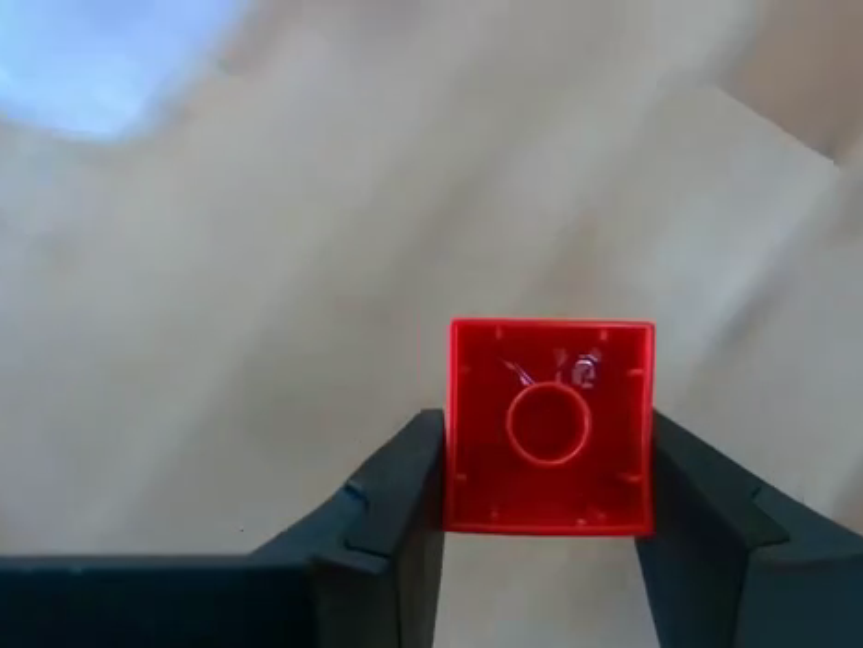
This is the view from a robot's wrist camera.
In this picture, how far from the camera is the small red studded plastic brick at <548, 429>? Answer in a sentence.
The small red studded plastic brick at <548, 429> sits 3.5 in from the camera.

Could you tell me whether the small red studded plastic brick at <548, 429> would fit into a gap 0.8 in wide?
no

